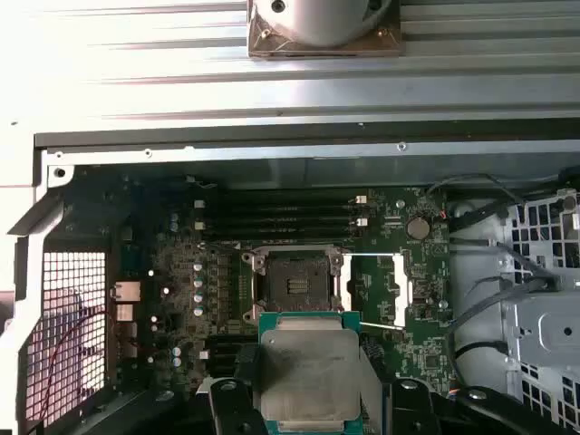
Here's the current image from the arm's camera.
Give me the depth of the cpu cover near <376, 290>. Maybe 13.2 in.
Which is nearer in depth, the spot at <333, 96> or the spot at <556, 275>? The spot at <556, 275> is in front.
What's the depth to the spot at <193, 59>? About 15.0 in.
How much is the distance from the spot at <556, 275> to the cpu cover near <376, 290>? Roughly 5.6 in in a straight line.
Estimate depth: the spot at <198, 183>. It's 12.5 in away.
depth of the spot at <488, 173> Estimated at 11.9 in.
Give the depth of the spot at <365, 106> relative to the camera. Maybe 14.5 in.
